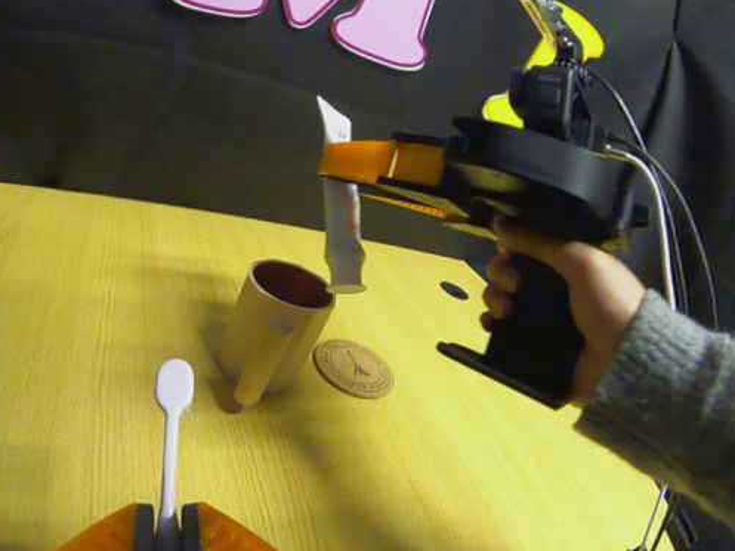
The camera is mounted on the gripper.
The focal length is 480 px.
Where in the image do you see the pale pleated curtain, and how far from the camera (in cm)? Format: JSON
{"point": null, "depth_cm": null}
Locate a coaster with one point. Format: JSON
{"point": [354, 368]}
